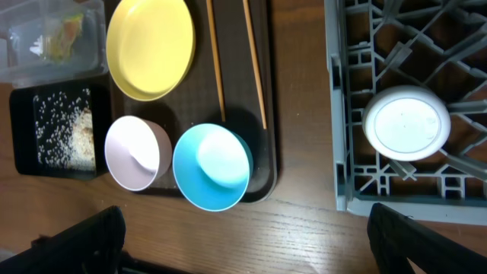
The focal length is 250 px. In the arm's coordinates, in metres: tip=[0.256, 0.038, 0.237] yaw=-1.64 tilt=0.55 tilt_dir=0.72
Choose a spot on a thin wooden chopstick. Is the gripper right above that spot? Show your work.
Thin wooden chopstick: pixel (253, 48)
Where the gripper would land: (317, 153)
Offset right in the picture ≈ -0.087 m
Offset up in the picture ≈ 0.142 m
Picture right, in the arm's axes = (cos(yaw), sin(yaw)) = (cos(-1.64), sin(-1.64)) = (-0.069, -0.998)
Picture up, in the arm's axes = (-sin(yaw), cos(yaw)) = (0.998, -0.069)
Move = offset right * picture right + offset up * picture up = -0.087 * (-0.069, -0.998) + 0.142 * (0.998, -0.069) = (0.148, 0.077) m
Target = tip + move = (0.256, 0.038) + (0.148, 0.077) = (0.404, 0.115) m
Length of the move = sqrt(0.148^2 + 0.077^2) = 0.167 m
Lined up (within 0.02 m)? 0.167 >= 0.02, so no
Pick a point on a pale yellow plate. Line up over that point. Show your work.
Pale yellow plate: pixel (151, 30)
Where the gripper would land: (317, 153)
Offset right in the picture ≈ -0.270 m
Offset up in the picture ≈ 0.195 m
Picture right, in the arm's axes = (cos(yaw), sin(yaw)) = (cos(-1.64), sin(-1.64)) = (-0.069, -0.998)
Picture up, in the arm's axes = (-sin(yaw), cos(yaw)) = (0.998, -0.069)
Move = offset right * picture right + offset up * picture up = -0.270 * (-0.069, -0.998) + 0.195 * (0.998, -0.069) = (0.213, 0.256) m
Target = tip + move = (0.256, 0.038) + (0.213, 0.256) = (0.469, 0.294) m
Length of the move = sqrt(0.213^2 + 0.256^2) = 0.333 m
Lined up before the move (within 0.02 m)? 0.333 >= 0.02, so no
